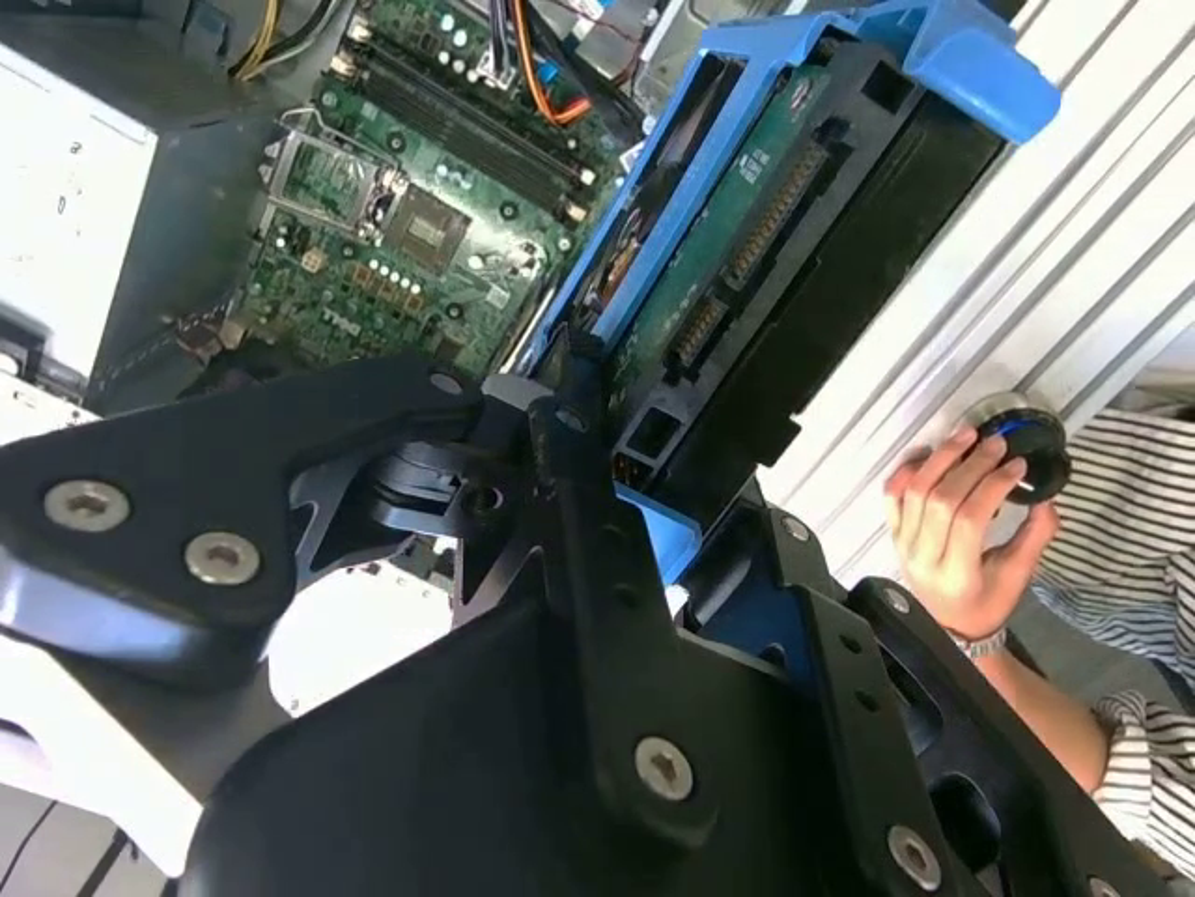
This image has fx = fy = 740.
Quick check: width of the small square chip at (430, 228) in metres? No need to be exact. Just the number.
0.04
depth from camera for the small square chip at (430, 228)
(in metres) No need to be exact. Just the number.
0.46
